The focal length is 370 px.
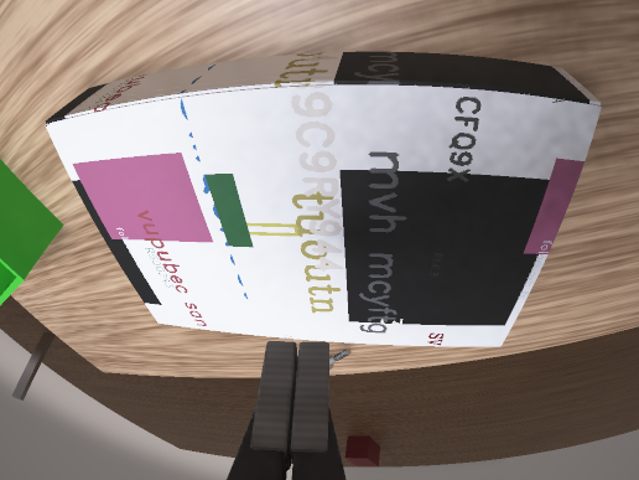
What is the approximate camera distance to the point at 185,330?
0.289m

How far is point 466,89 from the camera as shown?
96mm

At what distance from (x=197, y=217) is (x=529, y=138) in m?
0.126

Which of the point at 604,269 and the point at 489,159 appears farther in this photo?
the point at 604,269

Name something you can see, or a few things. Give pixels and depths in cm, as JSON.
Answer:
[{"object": "book", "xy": [333, 191], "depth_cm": 12.9}, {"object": "bolt", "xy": [337, 356], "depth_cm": 26.5}]

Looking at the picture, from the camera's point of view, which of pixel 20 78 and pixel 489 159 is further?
pixel 20 78

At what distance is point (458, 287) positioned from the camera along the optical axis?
154 millimetres

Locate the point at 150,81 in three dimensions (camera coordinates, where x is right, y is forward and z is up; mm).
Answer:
(-67, 129, 63)

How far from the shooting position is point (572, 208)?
154mm

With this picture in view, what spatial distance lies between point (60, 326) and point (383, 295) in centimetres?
38.2

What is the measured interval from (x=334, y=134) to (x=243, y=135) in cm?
3.0

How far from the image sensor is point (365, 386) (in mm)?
2216

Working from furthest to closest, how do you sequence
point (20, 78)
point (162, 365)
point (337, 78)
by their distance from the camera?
point (162, 365) → point (20, 78) → point (337, 78)

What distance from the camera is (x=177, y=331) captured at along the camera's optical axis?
0.293 meters

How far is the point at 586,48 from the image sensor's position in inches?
4.06

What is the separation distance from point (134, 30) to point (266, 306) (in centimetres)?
14.3

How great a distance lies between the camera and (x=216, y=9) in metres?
0.118

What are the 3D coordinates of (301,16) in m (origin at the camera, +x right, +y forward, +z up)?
(-0.007, 0.117, 0.080)
